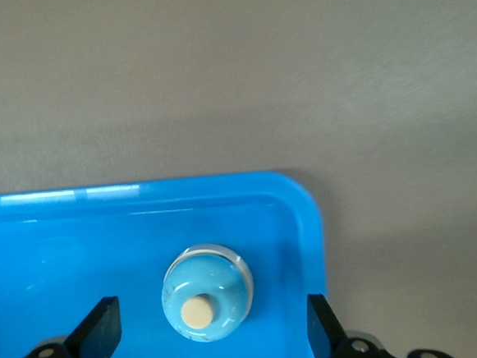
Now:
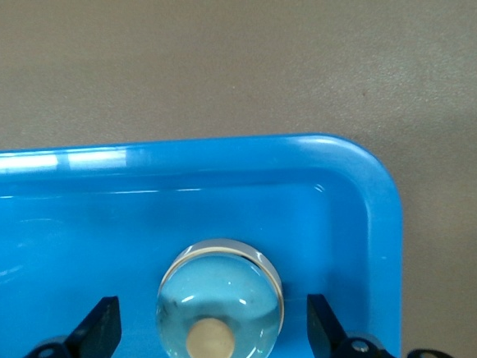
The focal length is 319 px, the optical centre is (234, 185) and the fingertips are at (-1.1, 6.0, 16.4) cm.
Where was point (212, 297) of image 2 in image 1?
[199, 283]
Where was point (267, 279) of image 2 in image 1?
[237, 271]
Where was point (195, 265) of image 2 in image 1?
[188, 262]
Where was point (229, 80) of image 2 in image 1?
[207, 132]
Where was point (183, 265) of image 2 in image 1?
[180, 262]
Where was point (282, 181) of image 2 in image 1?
[246, 202]
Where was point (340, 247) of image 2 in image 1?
[288, 246]
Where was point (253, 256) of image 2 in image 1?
[228, 255]
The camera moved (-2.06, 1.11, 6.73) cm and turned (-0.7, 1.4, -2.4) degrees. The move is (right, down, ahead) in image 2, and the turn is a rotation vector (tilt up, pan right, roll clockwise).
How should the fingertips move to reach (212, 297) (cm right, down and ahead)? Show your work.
Match in image 1: (199, 283)
Lens distortion: small
With the camera's turn undone = (199, 283) rotated by (0.7, -1.4, 2.4) degrees = (187, 277)
Parallax in x = 187 - 212 = -25 px
Pixels from centre = 187 - 234 = -47 px
Depth = (focal length * move right - pixels from centre * move ahead) / parallax = (319 * (-2.06) - (-47) * 6.73) / (-25) = (-657.14 - (-316.31)) / (-25) = -340.83 / (-25) = 13.6 cm
Right of the camera = (x - centre x) * depth / focal length = (212 - 234) * 13.6 / 319 = -0.9 cm
Down from the camera = (y - centre y) * depth / focal length = (297 - 185) * 13.6 / 319 = 4.8 cm
From the fingertips = (right, down, depth) - fingertips = (-0.9, 4.8, 13.6) - (-1.1, 6.0, 16.4) = (0.2, -1.2, -2.8) cm
Would closing now pinch that exact spot? maybe
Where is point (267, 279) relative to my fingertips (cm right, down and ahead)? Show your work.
Match in image 1: (237, 271)
Lens distortion: small
With the camera's turn undone = (237, 271) rotated by (0.7, -1.4, 2.4) degrees = (226, 267)
Parallax in x = 226 - 267 = -41 px
Pixels from centre = 226 - 234 = -8 px
Depth = (focal length * move right - pixels from centre * move ahead) / parallax = (319 * (-2.06) - (-8) * 6.73) / (-41) = (-657.14 - (-53.84)) / (-41) = -603.3 / (-41) = 14.7 cm
Right of the camera = (x - centre x) * depth / focal length = (267 - 234) * 14.7 / 319 = 1.5 cm
Down from the camera = (y - centre y) * depth / focal length = (279 - 185) * 14.7 / 319 = 4.3 cm
From the fingertips = (right, down, depth) - fingertips = (1.5, 4.3, 14.7) - (-1.1, 6.0, 16.4) = (2.6, -1.7, -1.7) cm
Would closing now pinch that exact spot? maybe
